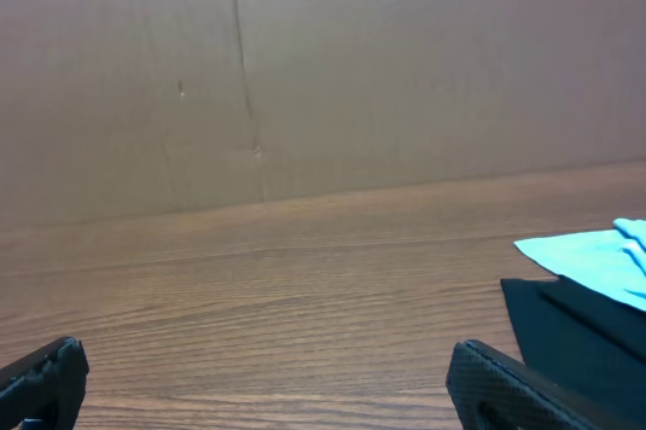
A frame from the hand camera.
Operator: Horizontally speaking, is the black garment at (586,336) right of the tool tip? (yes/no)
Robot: yes
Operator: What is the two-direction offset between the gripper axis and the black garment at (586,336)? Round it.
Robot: right 10 inches, down 5 inches
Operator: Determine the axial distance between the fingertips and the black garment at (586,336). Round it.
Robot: about 6 inches
